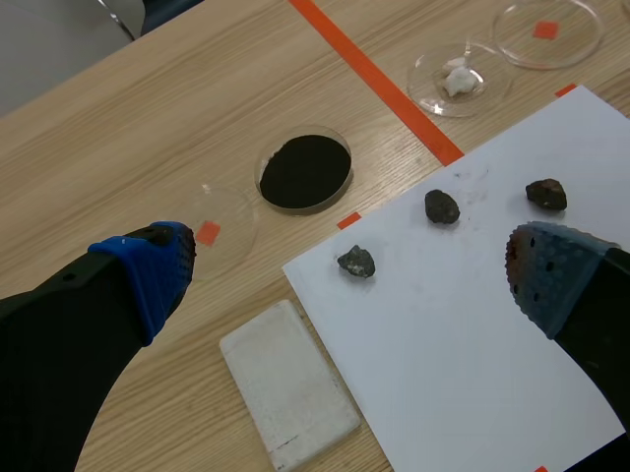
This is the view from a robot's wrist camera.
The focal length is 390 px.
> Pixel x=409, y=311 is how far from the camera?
27.7 cm
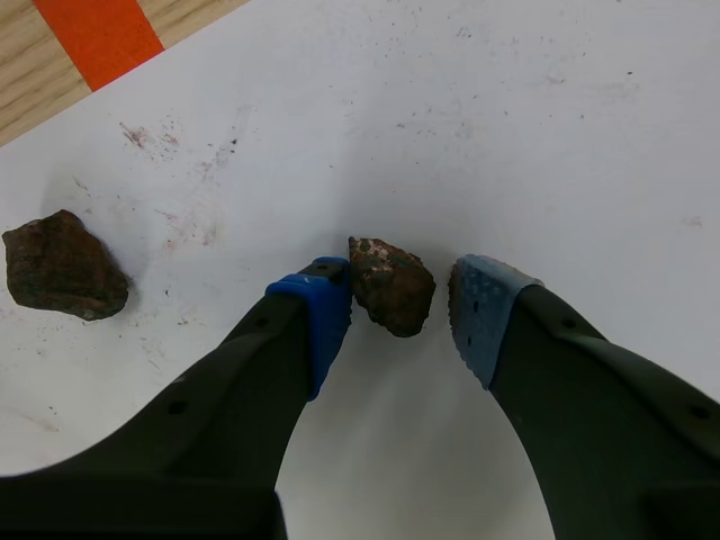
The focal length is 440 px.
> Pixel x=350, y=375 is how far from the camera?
13.2 cm
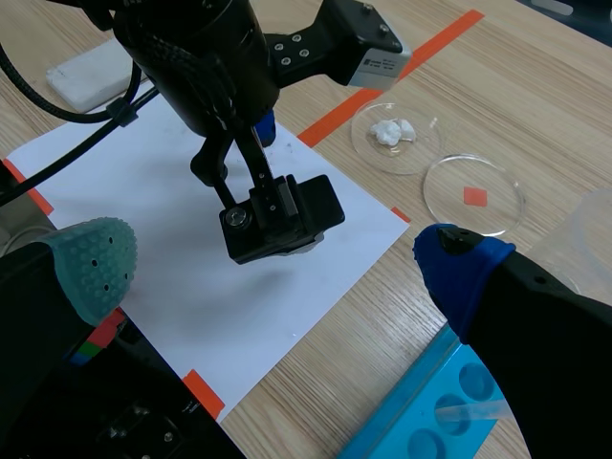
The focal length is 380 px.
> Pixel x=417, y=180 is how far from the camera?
35.2 cm
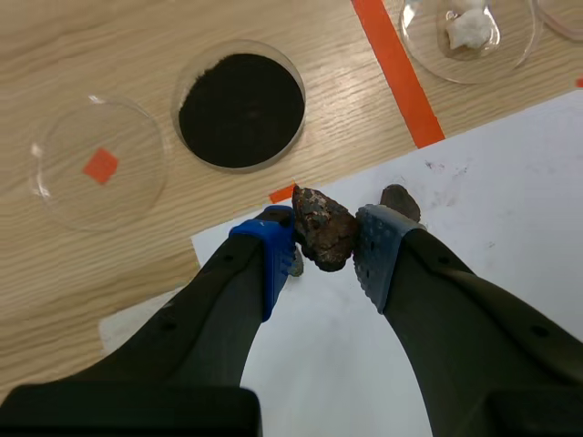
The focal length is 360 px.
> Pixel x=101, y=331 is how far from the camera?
20.9 cm
